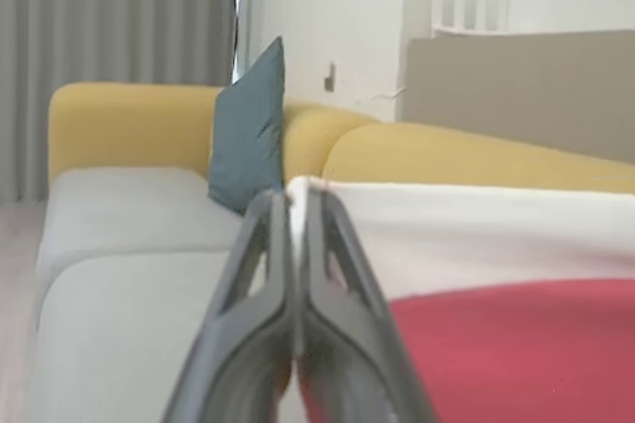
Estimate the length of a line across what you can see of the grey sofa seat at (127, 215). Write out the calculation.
Real size: about 49.7 cm
Edge pixels: (43, 235), (206, 197)
Size in pixels = sqrt((206 - 43)^2 + (235 - 197)^2) = 167 px
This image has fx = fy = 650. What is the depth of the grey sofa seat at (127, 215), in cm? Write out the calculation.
Depth = focal length * real size / size in pixels = 650 * 49.7 / 167 = 193.4 cm
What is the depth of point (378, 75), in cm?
195.8
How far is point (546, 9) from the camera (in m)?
1.667
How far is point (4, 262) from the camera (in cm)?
241.0
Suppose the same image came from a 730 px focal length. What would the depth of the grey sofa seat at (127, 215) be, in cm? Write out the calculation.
Depth = focal length * real size / size in pixels = 730 * 49.7 / 167 = 217.3 cm
